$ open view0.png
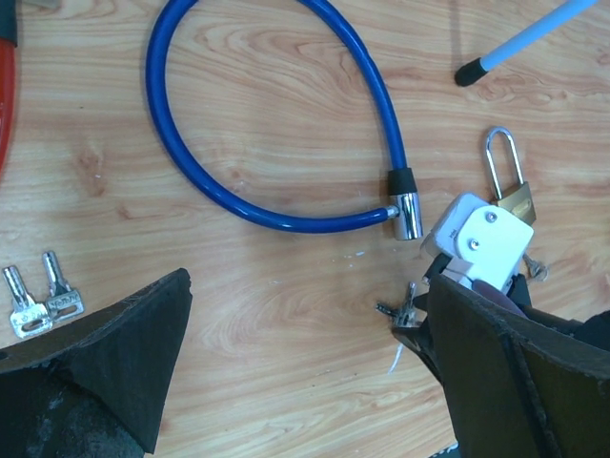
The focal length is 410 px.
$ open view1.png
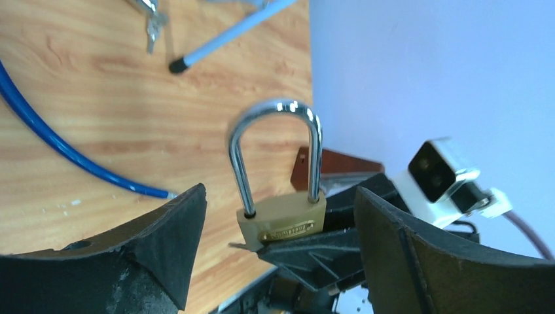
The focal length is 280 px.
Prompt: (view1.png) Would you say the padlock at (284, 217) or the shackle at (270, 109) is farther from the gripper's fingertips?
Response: The shackle.

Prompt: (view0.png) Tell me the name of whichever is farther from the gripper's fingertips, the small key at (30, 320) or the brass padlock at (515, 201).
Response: The brass padlock.

